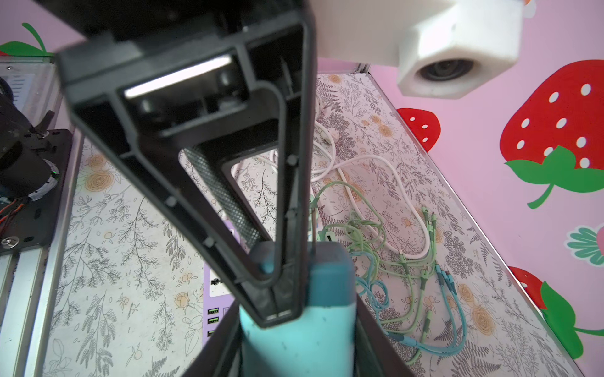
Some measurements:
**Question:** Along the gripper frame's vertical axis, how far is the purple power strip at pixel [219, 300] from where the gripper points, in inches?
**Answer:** down by 6.2

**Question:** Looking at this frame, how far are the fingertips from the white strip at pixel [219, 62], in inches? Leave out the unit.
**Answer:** 3.6

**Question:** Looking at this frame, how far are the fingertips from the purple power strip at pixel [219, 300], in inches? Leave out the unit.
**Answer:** 8.8

